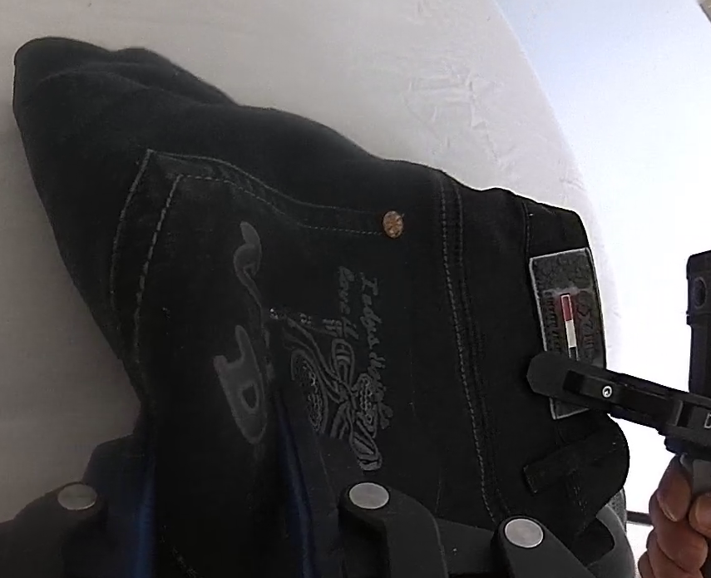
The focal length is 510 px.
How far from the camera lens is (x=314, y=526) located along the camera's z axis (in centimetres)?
8.4

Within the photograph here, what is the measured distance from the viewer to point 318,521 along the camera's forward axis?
8.5 centimetres

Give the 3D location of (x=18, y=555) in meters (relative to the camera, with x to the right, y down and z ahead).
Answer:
(-0.048, 0.042, 0.058)

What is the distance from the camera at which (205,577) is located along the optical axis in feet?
0.32

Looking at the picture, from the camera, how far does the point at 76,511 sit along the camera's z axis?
7.1cm

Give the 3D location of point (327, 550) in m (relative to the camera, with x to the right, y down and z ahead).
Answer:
(-0.003, 0.044, 0.079)

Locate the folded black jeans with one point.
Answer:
[321,300]

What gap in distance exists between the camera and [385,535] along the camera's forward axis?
0.259 ft

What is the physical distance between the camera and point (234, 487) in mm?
98

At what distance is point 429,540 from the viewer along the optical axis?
0.08 m

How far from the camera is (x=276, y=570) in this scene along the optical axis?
3.98 inches
